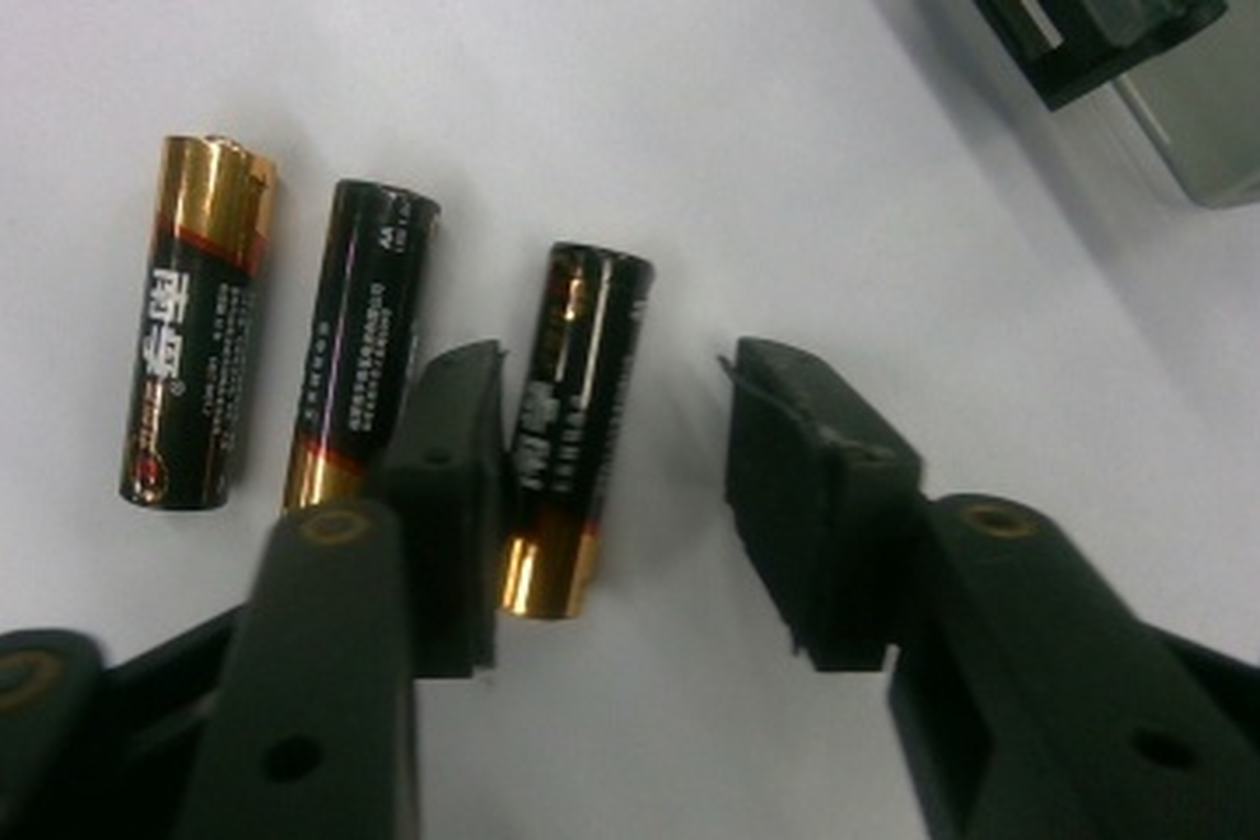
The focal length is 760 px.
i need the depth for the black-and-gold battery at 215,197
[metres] Roughly 0.098 m.
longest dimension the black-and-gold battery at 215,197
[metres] It's 0.049 m long.
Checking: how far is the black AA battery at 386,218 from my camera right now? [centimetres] I'd estimate 9.8 cm.
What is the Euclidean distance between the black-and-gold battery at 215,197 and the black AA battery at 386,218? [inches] Roughly 0.9 in in a straight line.
